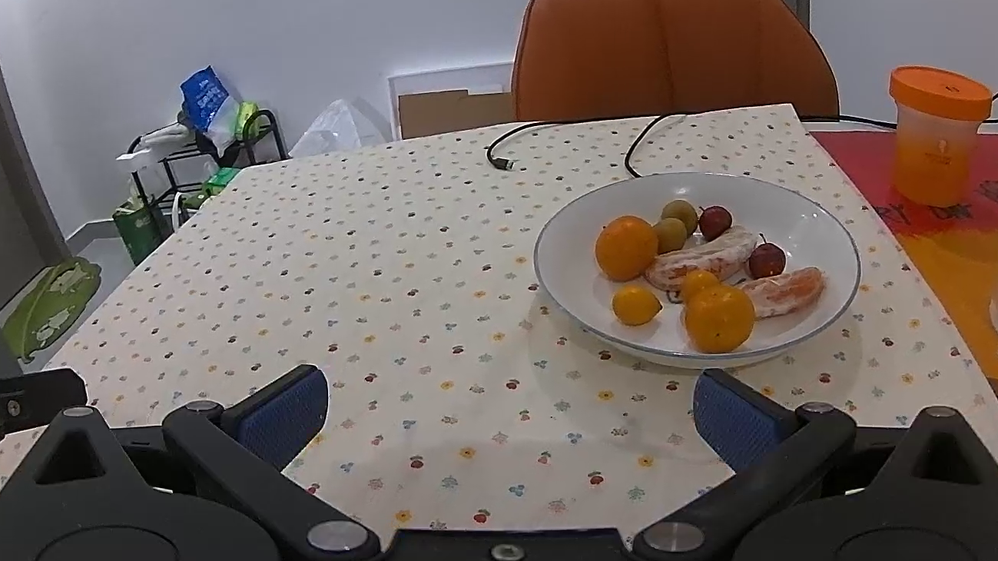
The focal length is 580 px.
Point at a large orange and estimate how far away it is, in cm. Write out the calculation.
Location: (625, 248)
Edges: (597, 262), (655, 233)
Apparent size = sqrt((655 - 597)**2 + (262 - 233)**2) = 65 px
Physical size ~ 4.2 cm
Depth = focal length * physical size / apparent size = 580 * 4.2 / 65 = 37.5 cm
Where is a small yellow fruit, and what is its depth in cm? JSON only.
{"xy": [634, 303], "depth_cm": 33.1}
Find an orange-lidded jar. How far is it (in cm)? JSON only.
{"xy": [941, 106], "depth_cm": 36.3}
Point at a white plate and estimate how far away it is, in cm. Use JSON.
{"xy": [813, 237], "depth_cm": 35.4}
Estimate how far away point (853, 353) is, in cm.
29.0
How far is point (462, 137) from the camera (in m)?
0.667
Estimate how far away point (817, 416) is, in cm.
8.4
